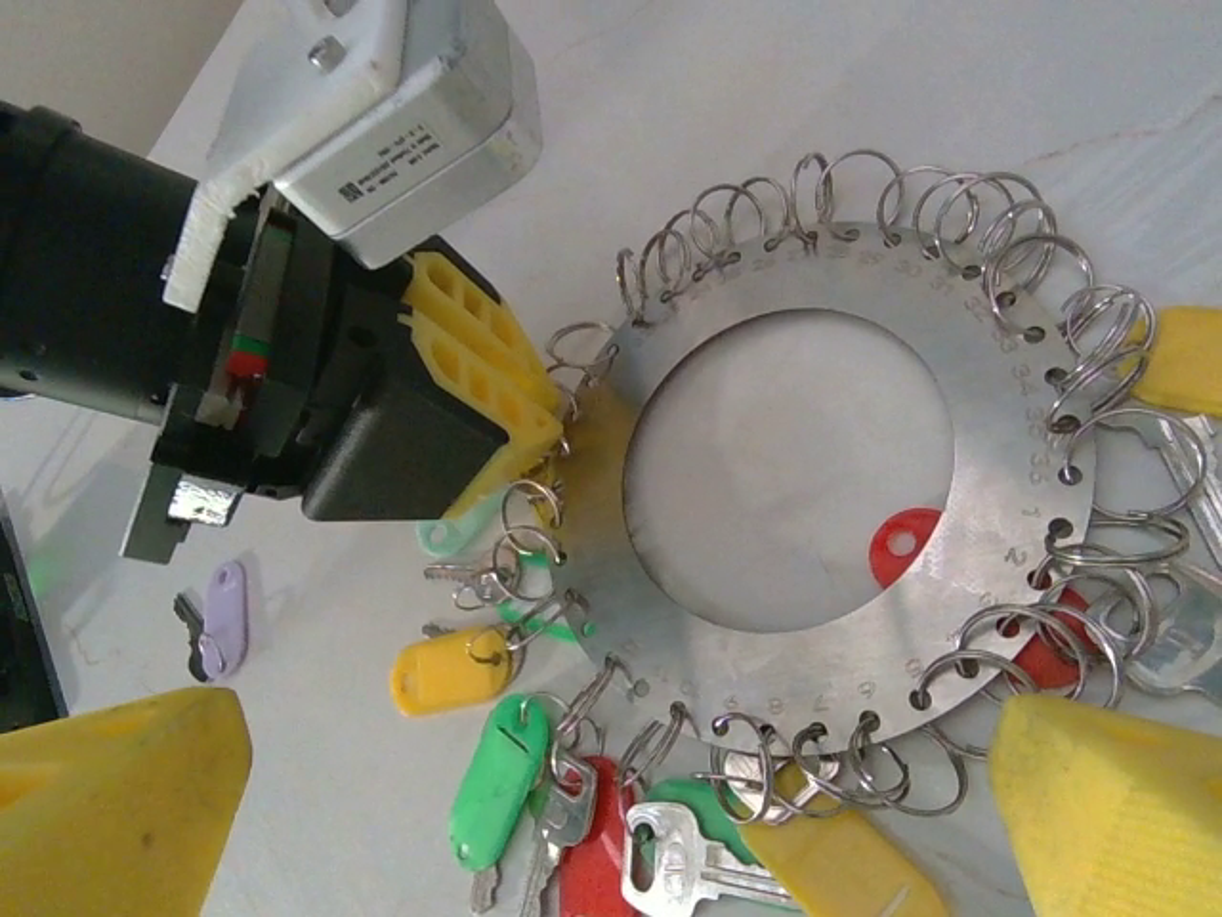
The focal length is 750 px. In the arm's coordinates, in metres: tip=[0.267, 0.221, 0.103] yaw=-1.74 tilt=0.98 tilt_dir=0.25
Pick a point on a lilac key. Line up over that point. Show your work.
Lilac key: at (224, 621)
Where the gripper would land: (825, 746)
Error right in the image ≈ -0.235 m
Error up in the image ≈ 0.047 m
Image right, in the arm's axes = (cos(yaw), sin(yaw)) = (cos(-1.74), sin(-1.74)) = (-0.168, -0.986)
Image up, in the arm's axes = (-sin(yaw), cos(yaw)) = (0.986, -0.168)
Move = error right · image right + error up · image up = -0.235 · (-0.168, -0.986) + 0.047 · (0.986, -0.168) = (0.086, 0.224) m
Goal = tip + move = (0.267, 0.221) + (0.086, 0.224) = (0.353, 0.445) m
Distance to move = √(0.086² + 0.224²) = 0.240 m
Lined up before moving (within 0.02 m)? 0.240 ≥ 0.02, so no
